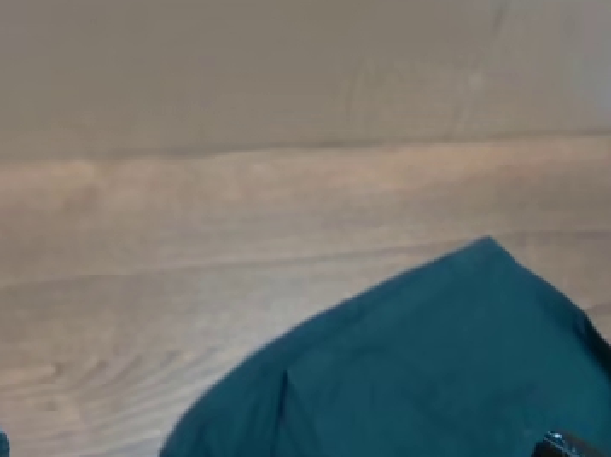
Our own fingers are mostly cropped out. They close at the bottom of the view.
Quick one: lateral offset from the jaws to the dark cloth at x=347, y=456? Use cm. 6.0 centimetres right
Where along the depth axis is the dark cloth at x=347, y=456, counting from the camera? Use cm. About 43.6 centimetres
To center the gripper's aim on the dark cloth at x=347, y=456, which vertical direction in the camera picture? Down
